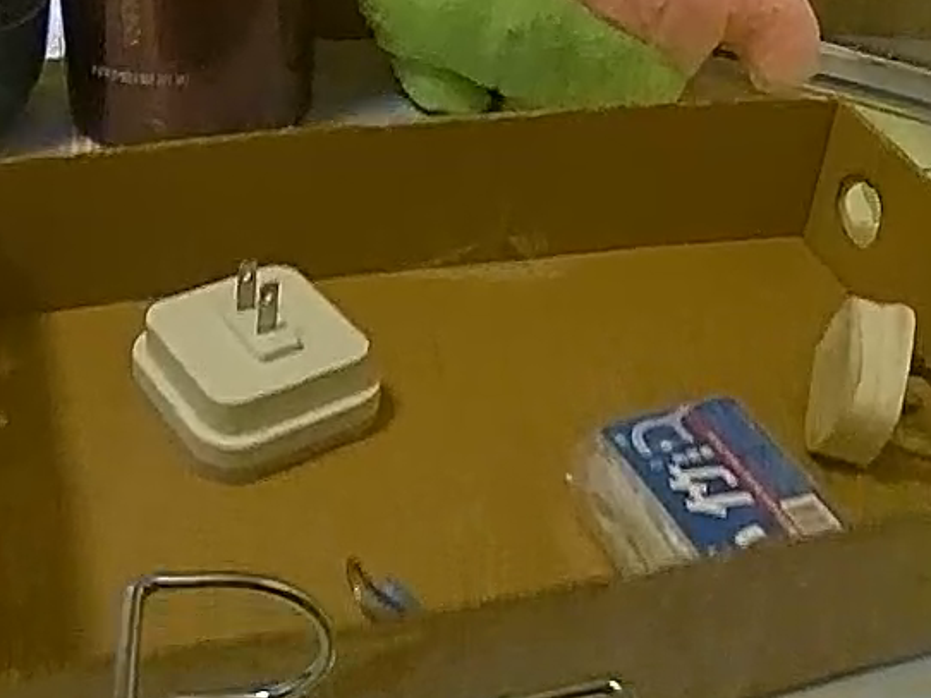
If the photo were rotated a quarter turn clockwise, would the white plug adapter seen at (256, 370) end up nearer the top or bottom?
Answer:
top
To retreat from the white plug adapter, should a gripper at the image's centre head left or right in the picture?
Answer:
right
